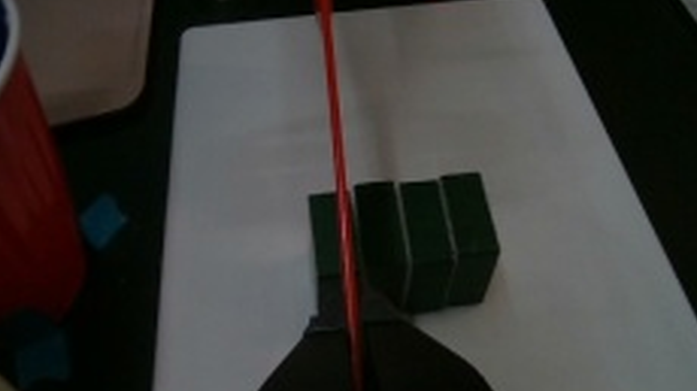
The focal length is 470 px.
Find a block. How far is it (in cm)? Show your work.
Position in the image: (474, 231)
Edge pixels: (454, 239), (496, 236)
Size in the image = sqrt((496 - 454)^2 + (239 - 236)^2) = 42 px
Physical size: about 2.0 cm
Distance = focal length * physical size / size in the image = 470 * 2.0 / 42 = 22.4 cm
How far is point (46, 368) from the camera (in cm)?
22.7
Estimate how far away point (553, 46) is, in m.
0.329
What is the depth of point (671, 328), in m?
0.226
